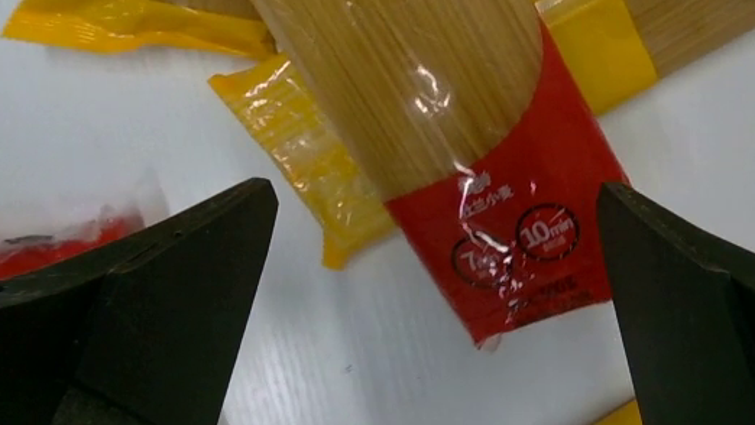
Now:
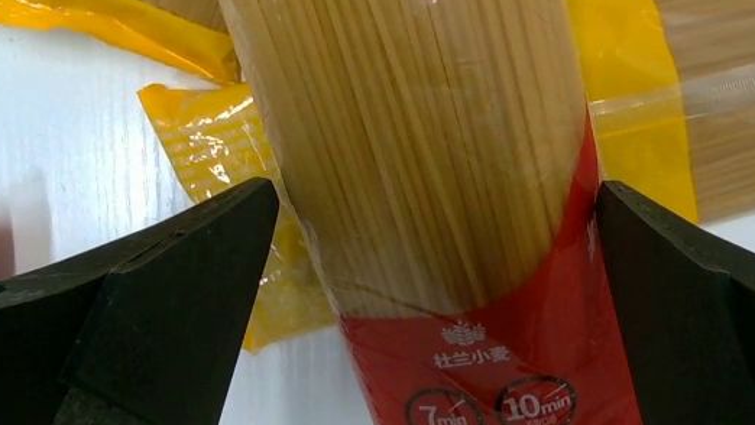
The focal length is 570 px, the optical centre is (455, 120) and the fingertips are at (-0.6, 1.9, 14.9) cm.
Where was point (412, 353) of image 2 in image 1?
[444, 212]
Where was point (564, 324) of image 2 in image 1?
[553, 157]
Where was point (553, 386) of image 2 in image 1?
[554, 211]
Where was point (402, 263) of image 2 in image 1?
[419, 143]
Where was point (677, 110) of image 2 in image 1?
out of view
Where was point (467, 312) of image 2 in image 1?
[473, 165]
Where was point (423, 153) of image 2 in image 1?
[409, 53]
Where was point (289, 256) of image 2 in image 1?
[346, 173]
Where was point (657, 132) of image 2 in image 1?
[600, 8]
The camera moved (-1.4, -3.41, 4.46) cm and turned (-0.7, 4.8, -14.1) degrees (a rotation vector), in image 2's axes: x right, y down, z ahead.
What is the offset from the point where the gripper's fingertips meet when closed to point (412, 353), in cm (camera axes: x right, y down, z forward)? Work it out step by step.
In image 1: (444, 212)
Lens distortion: small
Without the rotation = (444, 212) rotated by (0.7, -4.8, 14.1) degrees = (375, 194)
Shift in y = 194 − 353 = -159 px
Pixels from centre = 194 − 120 = 74 px
Depth = (focal length × move down − pixels from centre × move ahead) ÷ shift = (570 × (-3.41) − 74 × 4.46) ÷ (-159) = (-1943.7 − 330.04) ÷ (-159) = -2273.74 ÷ (-159) = 14.3 cm
Right of the camera = (x − centre x) × depth ÷ focal length = (412 − 455) × 14.3 ÷ 570 = -1.1 cm
Down from the camera = (y − centre y) × depth ÷ focal length = (353 − 120) × 14.3 ÷ 570 = 5.8 cm
Offset = (right, down, depth) − fingertips = (-1.1, 5.8, 14.3) − (-0.6, 1.9, 14.9) = (-0.5, 3.9, -0.6) cm
Would closing now pinch that exact spot? no
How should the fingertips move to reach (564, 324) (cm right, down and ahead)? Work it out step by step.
In image 1: (553, 157)
Lens distortion: small
Without the rotation = (553, 157) rotated by (0.7, -4.8, 14.1) degrees = (494, 166)
Shift in y = 166 − 324 = -158 px
Pixels from centre = 166 − 120 = 46 px
Depth = (focal length × move down − pixels from centre × move ahead) ÷ shift = (570 × (-3.41) − 46 × 4.46) ÷ (-158) = (-1943.7 − 205.16) ÷ (-158) = -2148.86 ÷ (-158) = 13.6 cm
Right of the camera = (x − centre x) × depth ÷ focal length = (564 − 455) × 13.6 ÷ 570 = 2.6 cm
Down from the camera = (y − centre y) × depth ÷ focal length = (324 − 120) × 13.6 ÷ 570 = 4.9 cm
Offset = (right, down, depth) − fingertips = (2.6, 4.9, 13.6) − (-0.6, 1.9, 14.9) = (3.2, 3.0, -1.3) cm
Would closing now pinch that exact spot? maybe
